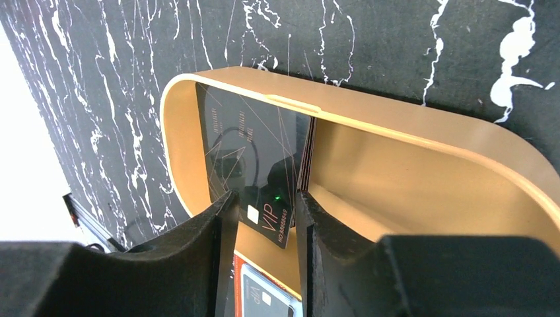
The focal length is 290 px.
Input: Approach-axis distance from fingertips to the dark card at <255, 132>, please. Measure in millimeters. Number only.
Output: 23
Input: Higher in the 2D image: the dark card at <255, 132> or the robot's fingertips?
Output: The dark card at <255, 132>.
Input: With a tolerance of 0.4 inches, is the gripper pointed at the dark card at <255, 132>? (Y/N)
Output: N.
